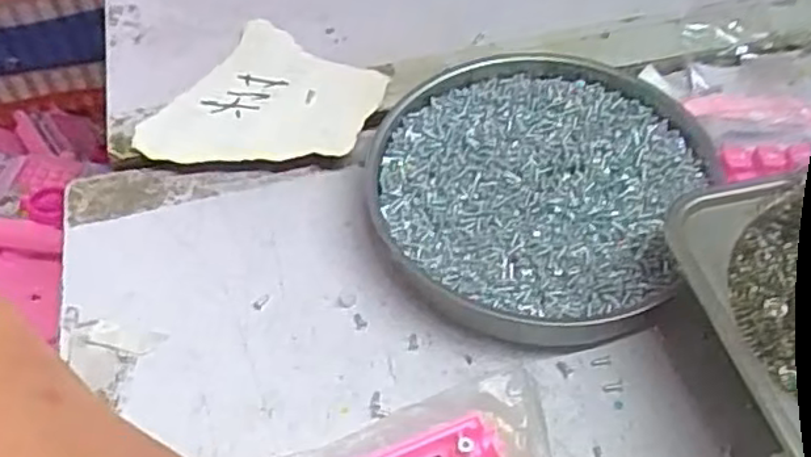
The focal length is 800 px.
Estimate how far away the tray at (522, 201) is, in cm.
32.7
